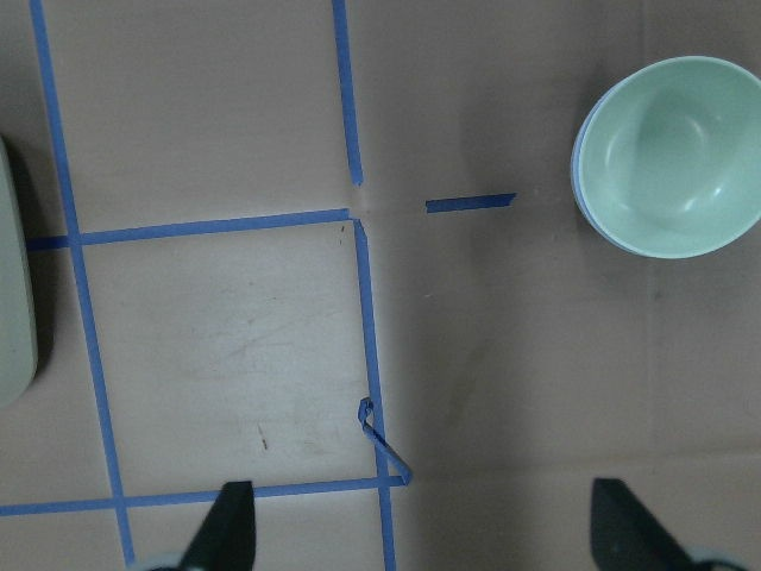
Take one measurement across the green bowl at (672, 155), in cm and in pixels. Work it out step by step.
Actual span ≈ 13.6 cm
Opposite edges: (665, 60), (665, 258)
Apparent span = 258 − 60 = 198 px
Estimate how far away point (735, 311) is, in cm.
46.6
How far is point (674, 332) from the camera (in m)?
0.469
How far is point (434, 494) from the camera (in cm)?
49.4
